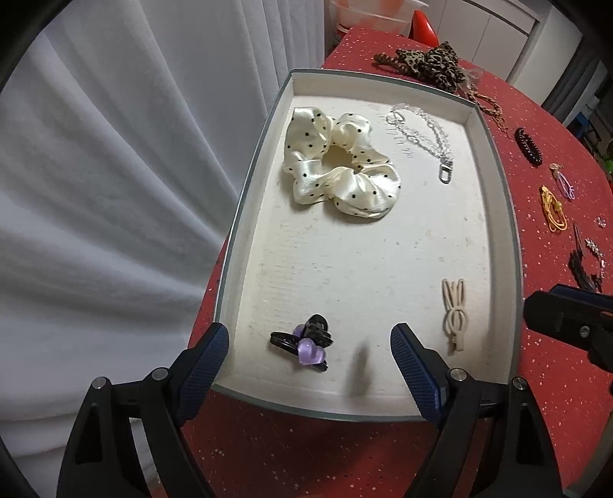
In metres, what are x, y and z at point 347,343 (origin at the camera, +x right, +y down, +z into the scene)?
(0.026, 0.056, 0.152)

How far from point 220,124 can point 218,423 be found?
47.6 centimetres

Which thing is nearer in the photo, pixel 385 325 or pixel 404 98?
pixel 385 325

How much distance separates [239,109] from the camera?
414mm

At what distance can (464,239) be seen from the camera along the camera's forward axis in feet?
0.542

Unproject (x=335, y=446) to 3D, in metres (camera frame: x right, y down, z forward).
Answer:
(0.020, 0.138, 0.135)

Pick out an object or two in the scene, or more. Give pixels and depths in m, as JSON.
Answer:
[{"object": "shallow white tray", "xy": [494, 161], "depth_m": 0.154}, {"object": "white curtain", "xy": [114, 172], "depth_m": 0.215}, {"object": "beige rabbit hair clip", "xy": [453, 313], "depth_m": 0.151}, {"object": "purple heart", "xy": [306, 343], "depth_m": 0.132}, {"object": "cream polka-dot scrunchie", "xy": [340, 164], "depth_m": 0.164}, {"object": "metal clasp", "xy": [425, 134], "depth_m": 0.193}]

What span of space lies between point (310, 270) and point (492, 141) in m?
0.214

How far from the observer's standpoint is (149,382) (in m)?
0.061

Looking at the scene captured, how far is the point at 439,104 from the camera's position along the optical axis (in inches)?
7.34

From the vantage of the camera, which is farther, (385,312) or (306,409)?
(385,312)

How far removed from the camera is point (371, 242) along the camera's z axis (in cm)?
16.8

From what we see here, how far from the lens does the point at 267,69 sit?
412 millimetres

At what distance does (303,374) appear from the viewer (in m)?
0.150

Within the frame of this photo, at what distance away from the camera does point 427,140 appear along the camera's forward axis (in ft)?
0.626

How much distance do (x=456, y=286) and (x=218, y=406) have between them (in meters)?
0.205

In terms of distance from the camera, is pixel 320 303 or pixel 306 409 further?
pixel 320 303

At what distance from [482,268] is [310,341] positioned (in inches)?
5.95
